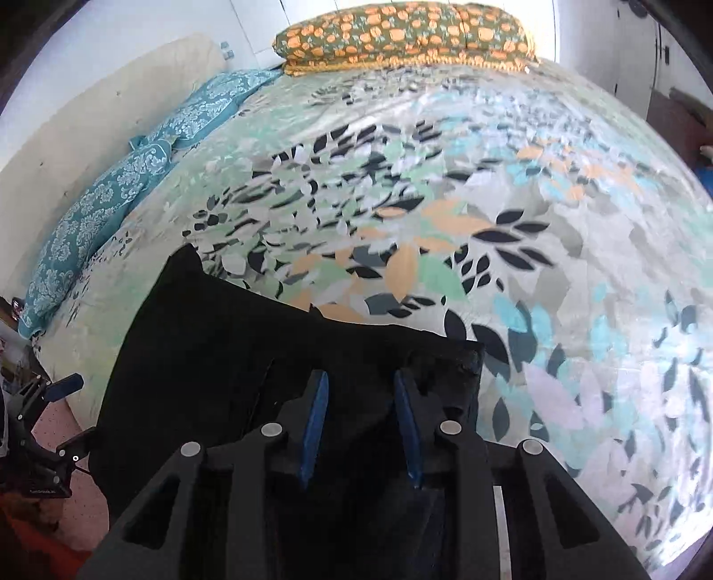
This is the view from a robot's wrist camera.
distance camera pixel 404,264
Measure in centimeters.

22.8cm

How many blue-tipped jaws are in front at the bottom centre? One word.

Two

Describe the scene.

A gripper with blue-tipped jaws is at the edge of a bed covered in a leafy, floral-patterned sheet, with a black garment hanging over the near edge. Teal pillows with white floral designs lie along the headboard on the left, and a green and orange patterned bundle sits at the far end. Part of another gripper is visible at the left edge.

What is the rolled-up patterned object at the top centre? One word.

Bedding

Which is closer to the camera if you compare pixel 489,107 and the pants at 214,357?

The pants at 214,357

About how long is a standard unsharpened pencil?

About 19 cm (7.5 inches)

